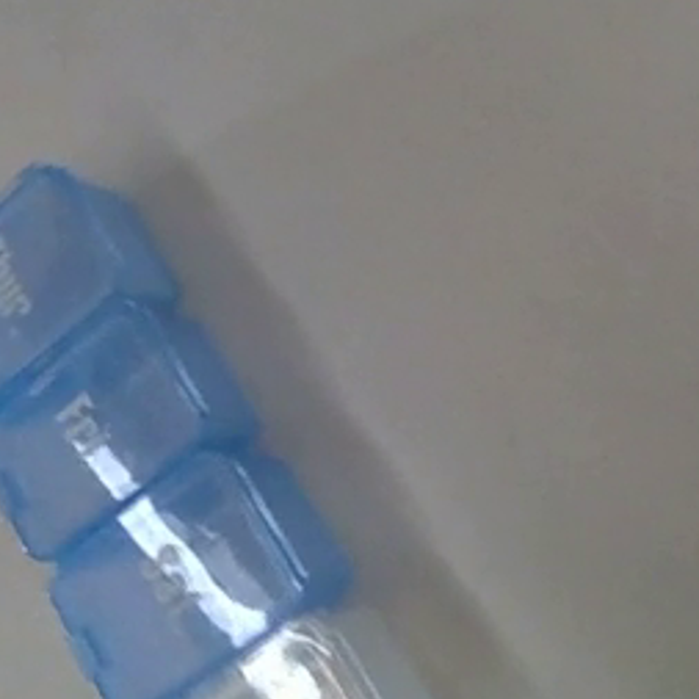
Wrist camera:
object length the translucent blue pill box near (222,551) (cm): 4
the translucent blue pill box near (222,551) width, estimated (cm): 3
viewer distance to the translucent blue pill box near (222,551) (cm): 16
